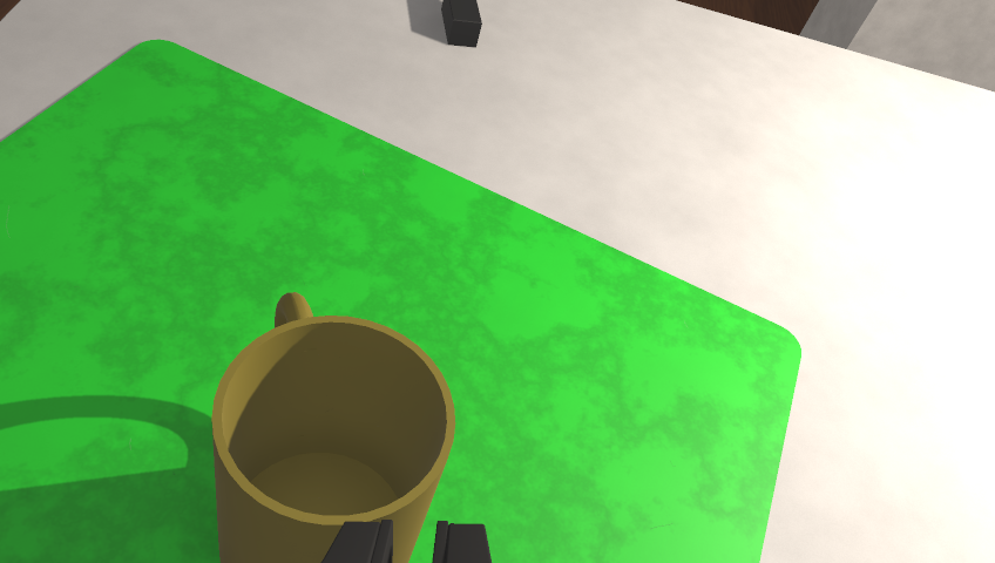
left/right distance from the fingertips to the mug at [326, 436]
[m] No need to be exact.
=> Left 0.06 meters
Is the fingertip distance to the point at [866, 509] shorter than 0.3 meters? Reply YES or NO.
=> NO
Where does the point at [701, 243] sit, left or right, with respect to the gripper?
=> Right
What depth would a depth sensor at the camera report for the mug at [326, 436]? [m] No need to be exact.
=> 0.37 meters
